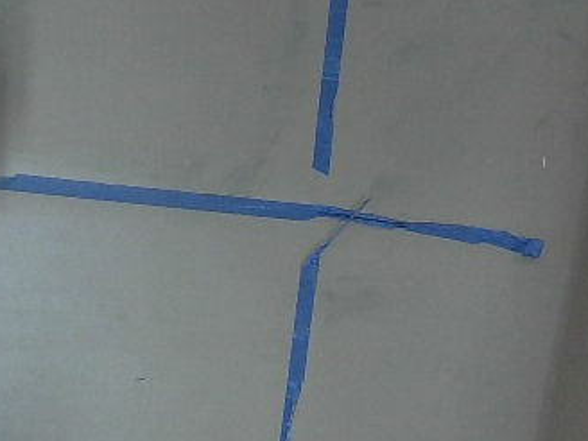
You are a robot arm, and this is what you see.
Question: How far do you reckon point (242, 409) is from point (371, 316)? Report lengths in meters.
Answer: The distance is about 0.095 m.

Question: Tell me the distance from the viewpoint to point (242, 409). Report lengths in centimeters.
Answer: The depth is 49.0 cm.

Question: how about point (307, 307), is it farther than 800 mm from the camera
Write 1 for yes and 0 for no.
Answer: 0

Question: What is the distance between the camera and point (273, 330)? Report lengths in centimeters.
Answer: The depth is 48.8 cm.

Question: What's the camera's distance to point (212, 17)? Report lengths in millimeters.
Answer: Close to 474 mm.

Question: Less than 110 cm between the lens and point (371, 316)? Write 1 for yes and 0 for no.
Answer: 1

